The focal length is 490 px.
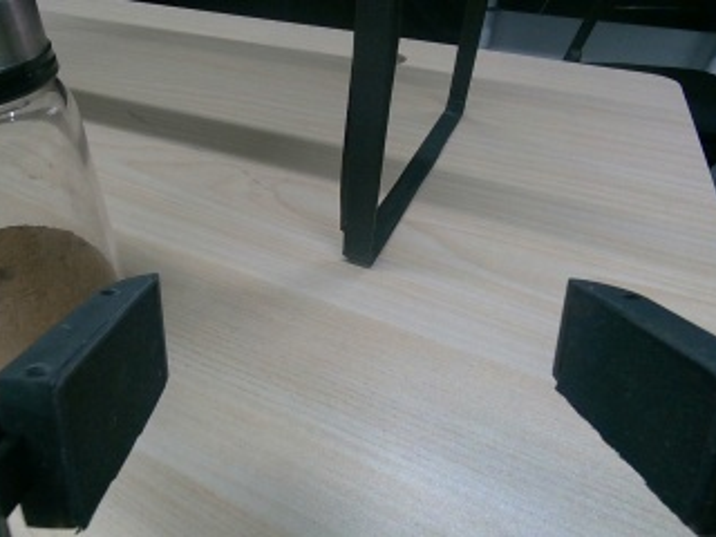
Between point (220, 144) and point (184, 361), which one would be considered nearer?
point (184, 361)

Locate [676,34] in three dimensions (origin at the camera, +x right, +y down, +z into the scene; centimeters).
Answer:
(63.6, -46.9, 103.0)

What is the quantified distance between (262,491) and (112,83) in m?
0.31

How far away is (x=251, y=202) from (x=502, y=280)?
101mm

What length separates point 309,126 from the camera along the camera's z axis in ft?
0.88

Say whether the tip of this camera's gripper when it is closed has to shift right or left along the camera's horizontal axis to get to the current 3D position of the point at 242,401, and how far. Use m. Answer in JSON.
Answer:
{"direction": "left", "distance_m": 0.027}

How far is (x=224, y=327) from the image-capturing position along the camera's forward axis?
0.14 meters

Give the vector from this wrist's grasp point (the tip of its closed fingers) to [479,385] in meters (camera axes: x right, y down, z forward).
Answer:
(0.033, 0.024, 0.016)

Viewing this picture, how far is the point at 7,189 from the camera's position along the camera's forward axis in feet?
0.30

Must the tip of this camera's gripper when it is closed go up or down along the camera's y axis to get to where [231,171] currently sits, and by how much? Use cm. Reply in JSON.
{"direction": "up", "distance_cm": 5.1}

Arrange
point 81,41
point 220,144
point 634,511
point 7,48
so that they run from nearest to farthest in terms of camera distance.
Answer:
point 7,48, point 634,511, point 220,144, point 81,41

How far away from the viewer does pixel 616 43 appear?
3.462ft

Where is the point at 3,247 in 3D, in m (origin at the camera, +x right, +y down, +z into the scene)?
(-0.075, -0.004, 0.096)

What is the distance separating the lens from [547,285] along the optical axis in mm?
166

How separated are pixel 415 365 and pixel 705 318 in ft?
0.31

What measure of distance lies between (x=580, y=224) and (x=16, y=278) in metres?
0.19

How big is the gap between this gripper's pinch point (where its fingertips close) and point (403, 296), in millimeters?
46

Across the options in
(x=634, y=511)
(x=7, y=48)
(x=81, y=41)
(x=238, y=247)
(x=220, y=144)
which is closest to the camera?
(x=7, y=48)

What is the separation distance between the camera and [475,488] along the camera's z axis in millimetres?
106

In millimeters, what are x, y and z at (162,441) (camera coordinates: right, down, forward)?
(-45, 40, 107)

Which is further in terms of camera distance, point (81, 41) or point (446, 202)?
point (81, 41)

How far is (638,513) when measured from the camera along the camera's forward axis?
105 millimetres

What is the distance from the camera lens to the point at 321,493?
0.10 metres

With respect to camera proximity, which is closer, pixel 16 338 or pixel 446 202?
pixel 16 338

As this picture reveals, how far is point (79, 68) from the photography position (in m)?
0.34

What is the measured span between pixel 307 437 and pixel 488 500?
4.1 centimetres

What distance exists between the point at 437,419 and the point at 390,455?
16 millimetres
